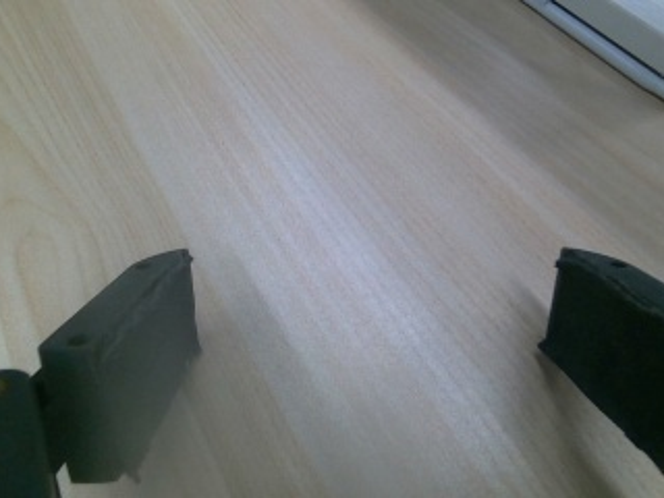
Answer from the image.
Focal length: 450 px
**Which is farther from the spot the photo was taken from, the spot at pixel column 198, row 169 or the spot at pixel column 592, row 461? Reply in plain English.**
Of the spot at pixel column 198, row 169 and the spot at pixel column 592, row 461, the camera is farther from the spot at pixel column 198, row 169.

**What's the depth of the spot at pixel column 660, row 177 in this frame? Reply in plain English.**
Relative to the camera, the spot at pixel column 660, row 177 sits at a depth of 14.4 cm.

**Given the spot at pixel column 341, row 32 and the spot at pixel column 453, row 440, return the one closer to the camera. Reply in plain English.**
Out of the spot at pixel column 341, row 32 and the spot at pixel column 453, row 440, closest to the camera is the spot at pixel column 453, row 440.

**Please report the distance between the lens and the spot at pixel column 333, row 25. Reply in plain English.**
The picture puts the spot at pixel column 333, row 25 at a depth of 17.7 cm.

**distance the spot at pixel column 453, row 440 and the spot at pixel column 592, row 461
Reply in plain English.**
The estimated distance from the spot at pixel column 592, row 461 to the spot at pixel column 453, row 440 is 2.8 cm.

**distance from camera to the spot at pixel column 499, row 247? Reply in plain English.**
The distance between the lens and the spot at pixel column 499, row 247 is 12.9 cm.

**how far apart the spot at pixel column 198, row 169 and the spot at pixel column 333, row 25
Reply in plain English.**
The spot at pixel column 198, row 169 and the spot at pixel column 333, row 25 are 8.4 cm apart.

